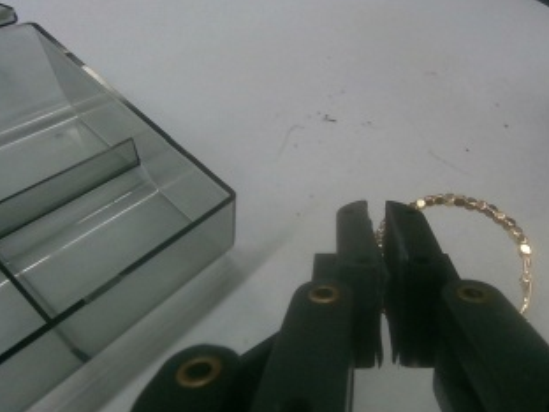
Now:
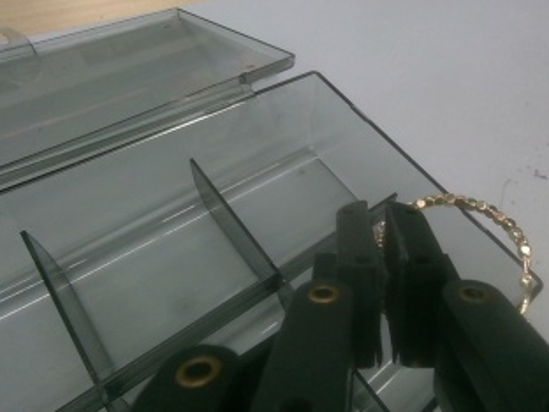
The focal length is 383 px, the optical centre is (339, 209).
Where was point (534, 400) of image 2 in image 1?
on the gripper
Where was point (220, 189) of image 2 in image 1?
out of view
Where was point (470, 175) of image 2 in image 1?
[254, 124]
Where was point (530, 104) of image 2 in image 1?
[331, 57]
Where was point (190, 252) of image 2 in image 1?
out of view
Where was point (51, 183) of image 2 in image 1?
out of view
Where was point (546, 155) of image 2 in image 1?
[339, 101]
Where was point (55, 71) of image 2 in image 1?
out of view
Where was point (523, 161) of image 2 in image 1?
[314, 107]
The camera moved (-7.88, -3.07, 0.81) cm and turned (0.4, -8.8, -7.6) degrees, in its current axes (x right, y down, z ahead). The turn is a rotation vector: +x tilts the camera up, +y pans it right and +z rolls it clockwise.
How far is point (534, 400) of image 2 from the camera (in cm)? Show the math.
Match in image 1: it moves with the camera, so can't triangulate
Depth by eye ≈ 4.8 cm
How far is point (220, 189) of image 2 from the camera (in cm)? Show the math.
Match in image 1: out of view, so can't triangulate
Depth by eye ≈ 17.2 cm
